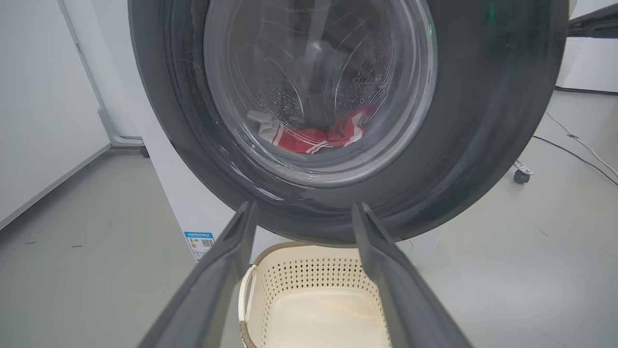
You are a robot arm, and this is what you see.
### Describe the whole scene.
A front-loading washing machine with a round, dark-rimmed door stands on a pale gray floor, with some red and white fabric visible through the glass. An empty-looking cream basket with small holes in its sides sits below the door. Two dark gripper fingers reach in from the bottom of the view.

### closer one? pixel column 67, row 255 / pixel column 334, row 191
It's pixel column 334, row 191.

### Need to know if the red clothes near column 314, row 139 is further from the camera than the spot near column 521, row 175. Reply YES or NO.
NO.

### Where along the depth axis is pixel column 121, row 59, counting from the camera?
It's roughly 30.9cm from the lens.

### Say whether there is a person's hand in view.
No, there isn't.

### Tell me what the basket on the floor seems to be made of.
It seems to be made of cream-colored plastic.

